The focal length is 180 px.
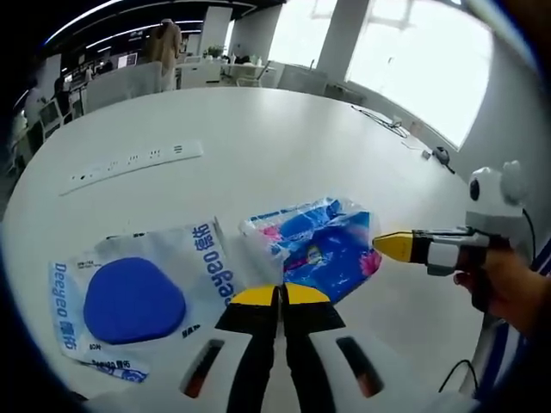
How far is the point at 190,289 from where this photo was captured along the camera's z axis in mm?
117

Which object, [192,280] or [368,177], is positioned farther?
[368,177]

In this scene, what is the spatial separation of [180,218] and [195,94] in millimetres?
600

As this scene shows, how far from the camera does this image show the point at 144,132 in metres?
0.287

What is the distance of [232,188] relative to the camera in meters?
0.227

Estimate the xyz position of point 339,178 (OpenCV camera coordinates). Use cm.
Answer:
(10.3, -4.6, 30.1)

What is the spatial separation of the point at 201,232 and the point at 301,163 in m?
0.215

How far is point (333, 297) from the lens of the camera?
13.5 cm

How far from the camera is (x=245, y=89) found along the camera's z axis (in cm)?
68.0

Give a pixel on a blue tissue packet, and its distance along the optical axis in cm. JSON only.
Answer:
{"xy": [322, 245], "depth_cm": 15.5}

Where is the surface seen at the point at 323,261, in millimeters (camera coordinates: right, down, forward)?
(37, 48, 149)

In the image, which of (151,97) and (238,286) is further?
(151,97)

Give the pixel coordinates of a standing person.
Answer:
(164, 42)

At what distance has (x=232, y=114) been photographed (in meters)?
0.417

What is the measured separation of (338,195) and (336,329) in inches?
8.82

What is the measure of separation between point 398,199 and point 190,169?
37.3cm

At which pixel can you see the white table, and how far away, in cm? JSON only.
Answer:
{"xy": [257, 137], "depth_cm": 34.4}

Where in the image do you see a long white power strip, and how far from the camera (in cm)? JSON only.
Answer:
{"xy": [128, 161], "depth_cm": 21.8}

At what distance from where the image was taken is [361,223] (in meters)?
0.180

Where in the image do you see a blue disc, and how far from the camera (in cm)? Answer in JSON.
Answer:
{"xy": [138, 296], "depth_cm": 9.7}

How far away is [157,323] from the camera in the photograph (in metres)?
0.090

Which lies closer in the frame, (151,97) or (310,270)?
(310,270)
